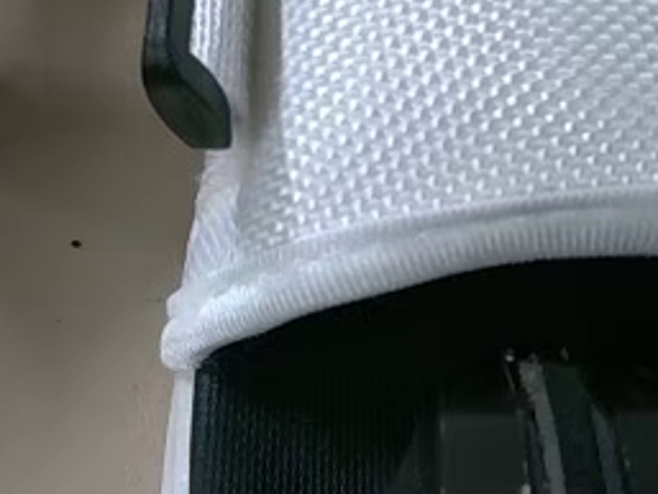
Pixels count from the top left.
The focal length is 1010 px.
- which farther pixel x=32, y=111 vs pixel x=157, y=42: pixel x=32, y=111
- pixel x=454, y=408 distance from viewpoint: 2.8 inches
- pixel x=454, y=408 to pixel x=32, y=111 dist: 3.8 inches
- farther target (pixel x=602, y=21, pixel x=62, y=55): pixel x=62, y=55
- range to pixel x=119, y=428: 4.6 inches
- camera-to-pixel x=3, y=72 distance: 6.0 inches
